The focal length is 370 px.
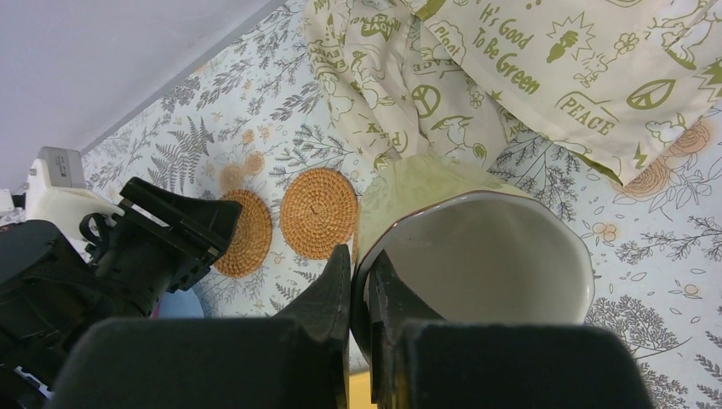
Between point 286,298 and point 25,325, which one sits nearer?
point 25,325

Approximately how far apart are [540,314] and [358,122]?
25.1cm

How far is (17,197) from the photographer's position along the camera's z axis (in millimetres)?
288

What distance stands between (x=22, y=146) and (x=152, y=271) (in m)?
0.494

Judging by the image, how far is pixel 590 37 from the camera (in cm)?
27.1

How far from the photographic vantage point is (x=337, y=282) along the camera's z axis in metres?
0.102

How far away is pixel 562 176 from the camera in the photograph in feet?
1.023

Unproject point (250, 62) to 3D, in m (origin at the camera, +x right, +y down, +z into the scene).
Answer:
(-0.149, -0.191, 0.479)

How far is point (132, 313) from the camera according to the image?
268 millimetres

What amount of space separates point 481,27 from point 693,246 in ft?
0.760

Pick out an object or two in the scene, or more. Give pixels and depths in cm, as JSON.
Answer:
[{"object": "pale cup", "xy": [485, 256], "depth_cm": 16.8}]

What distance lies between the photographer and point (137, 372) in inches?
1.21

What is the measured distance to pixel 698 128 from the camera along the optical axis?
10.85 inches

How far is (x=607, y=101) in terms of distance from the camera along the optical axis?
0.288m

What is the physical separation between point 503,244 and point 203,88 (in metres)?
0.489

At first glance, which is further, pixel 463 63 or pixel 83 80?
pixel 83 80

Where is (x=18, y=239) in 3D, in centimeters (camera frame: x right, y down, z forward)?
(-20.3, 1.8, 21.4)

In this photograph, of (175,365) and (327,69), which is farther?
(327,69)
